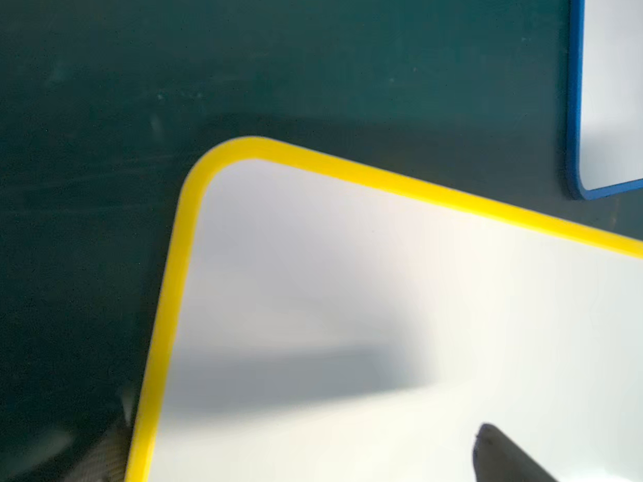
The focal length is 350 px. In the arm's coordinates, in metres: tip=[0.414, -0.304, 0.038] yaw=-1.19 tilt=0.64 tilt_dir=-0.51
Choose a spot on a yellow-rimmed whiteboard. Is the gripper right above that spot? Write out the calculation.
Yellow-rimmed whiteboard: at (300, 308)
Spot straight below the gripper: (265, 380)
Gap right in the picture: about 0.013 m
Gap up in the picture: about 0.021 m
Picture right, in the arm's axes = (cos(yaw), sin(yaw)) = (cos(-1.19), sin(-1.19)) = (0.372, -0.928)
Picture up, in the arm's axes = (-sin(yaw), cos(yaw)) = (0.928, 0.372)
Move = gap right * picture right + gap up * picture up = 0.013 * (0.372, -0.928) + 0.021 * (0.928, 0.372) = (0.024, -0.004) m
New position = tip + move = (0.414, -0.304) + (0.024, -0.004) = (0.438, -0.308) m
Distance to move = sqrt(0.024^2 + (-0.004)^2) = 0.024 m
Lined up (within 0.02 m)? 0.024 >= 0.02, so no
